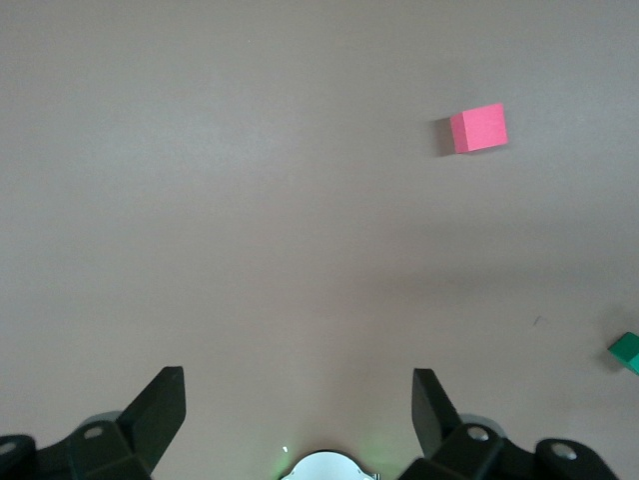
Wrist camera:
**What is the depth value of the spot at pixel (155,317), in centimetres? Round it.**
70 cm

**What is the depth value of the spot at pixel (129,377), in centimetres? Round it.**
72 cm

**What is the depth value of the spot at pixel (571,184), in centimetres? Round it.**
64 cm

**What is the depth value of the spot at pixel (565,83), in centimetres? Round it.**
61 cm

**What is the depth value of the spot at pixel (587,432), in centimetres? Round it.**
72 cm

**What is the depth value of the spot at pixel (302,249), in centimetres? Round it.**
67 cm

